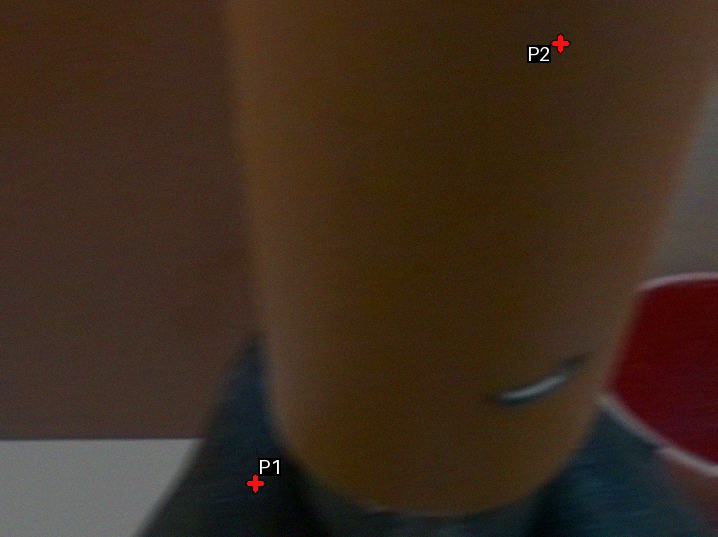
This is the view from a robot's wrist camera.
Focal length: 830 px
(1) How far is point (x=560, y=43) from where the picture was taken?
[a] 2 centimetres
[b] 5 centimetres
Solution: [b]
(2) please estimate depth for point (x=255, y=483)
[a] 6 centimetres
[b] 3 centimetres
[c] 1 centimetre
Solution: [a]
